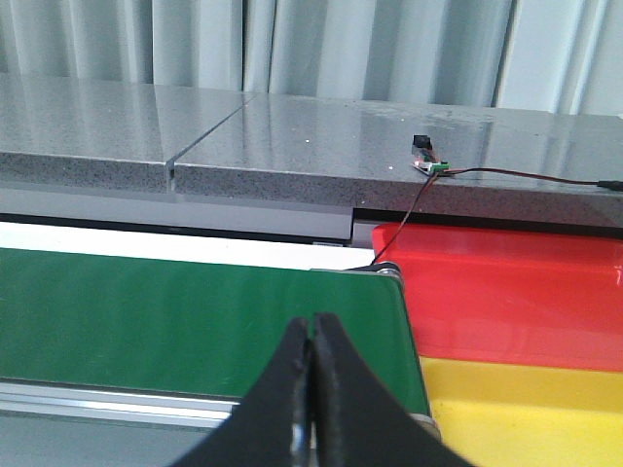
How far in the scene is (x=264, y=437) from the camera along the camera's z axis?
6.7 centimetres

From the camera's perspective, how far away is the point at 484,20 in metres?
1.095

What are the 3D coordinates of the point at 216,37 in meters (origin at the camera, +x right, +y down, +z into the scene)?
(-0.214, -0.430, 1.122)

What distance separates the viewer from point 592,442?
33.3 centimetres

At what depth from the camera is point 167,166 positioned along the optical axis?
567mm

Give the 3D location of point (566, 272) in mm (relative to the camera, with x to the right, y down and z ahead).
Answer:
(304, 60, 570)

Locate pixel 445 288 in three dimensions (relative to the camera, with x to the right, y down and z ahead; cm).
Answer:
(14.8, 7.2, 52.0)

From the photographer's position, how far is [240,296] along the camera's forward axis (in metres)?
0.358

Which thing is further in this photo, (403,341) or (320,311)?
(320,311)

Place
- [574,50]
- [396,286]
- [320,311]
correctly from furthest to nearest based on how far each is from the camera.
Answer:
[574,50] > [396,286] > [320,311]

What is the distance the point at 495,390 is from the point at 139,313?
267mm

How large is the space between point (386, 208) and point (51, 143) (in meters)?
0.432

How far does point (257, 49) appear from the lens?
1125 mm

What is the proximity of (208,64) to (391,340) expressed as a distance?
99.6 centimetres

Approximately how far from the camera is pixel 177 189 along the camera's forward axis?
579 millimetres

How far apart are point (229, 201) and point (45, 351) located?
1.055ft

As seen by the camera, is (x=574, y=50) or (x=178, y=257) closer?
(x=178, y=257)

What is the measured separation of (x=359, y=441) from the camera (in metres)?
0.065

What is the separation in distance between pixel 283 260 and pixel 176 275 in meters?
0.198

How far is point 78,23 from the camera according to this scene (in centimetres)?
114.9

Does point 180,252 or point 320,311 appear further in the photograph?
point 180,252

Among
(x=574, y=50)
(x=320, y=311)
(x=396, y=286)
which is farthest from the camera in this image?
(x=574, y=50)

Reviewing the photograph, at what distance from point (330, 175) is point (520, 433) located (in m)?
0.323
